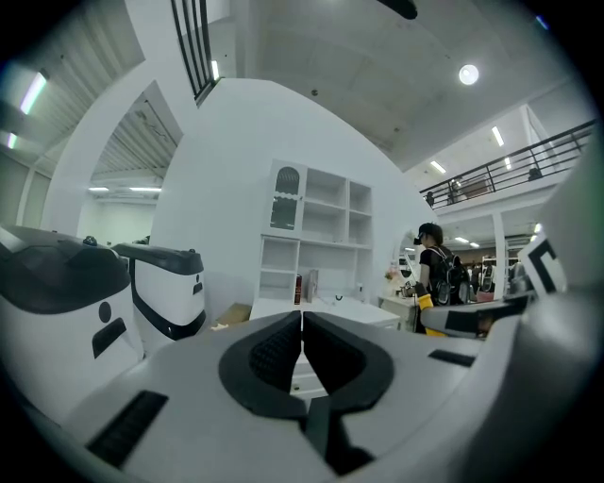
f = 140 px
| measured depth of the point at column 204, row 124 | 50 inches |
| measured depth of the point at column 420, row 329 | 38 inches |
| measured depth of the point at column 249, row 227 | 50 inches |
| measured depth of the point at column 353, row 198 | 59 inches |
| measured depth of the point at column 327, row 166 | 60 inches |
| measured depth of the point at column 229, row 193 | 50 inches |
